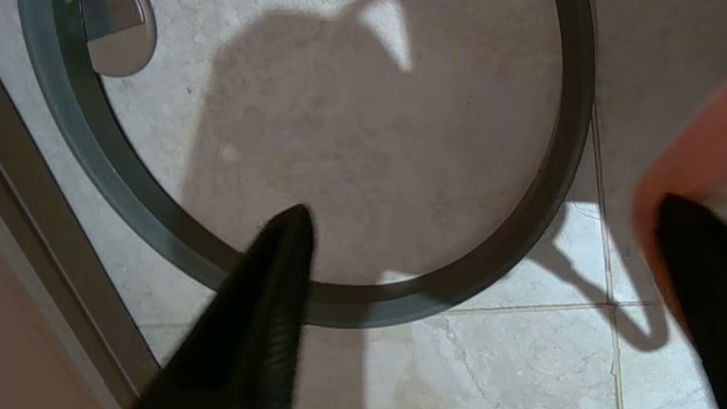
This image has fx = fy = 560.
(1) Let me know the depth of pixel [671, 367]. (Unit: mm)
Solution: 267 millimeters.
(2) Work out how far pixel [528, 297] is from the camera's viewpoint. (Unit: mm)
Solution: 272 millimeters.
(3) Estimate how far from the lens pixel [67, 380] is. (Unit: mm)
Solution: 348 millimeters.
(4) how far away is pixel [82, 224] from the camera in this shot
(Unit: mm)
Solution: 370 millimeters.
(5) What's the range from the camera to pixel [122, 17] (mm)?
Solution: 302 millimeters.
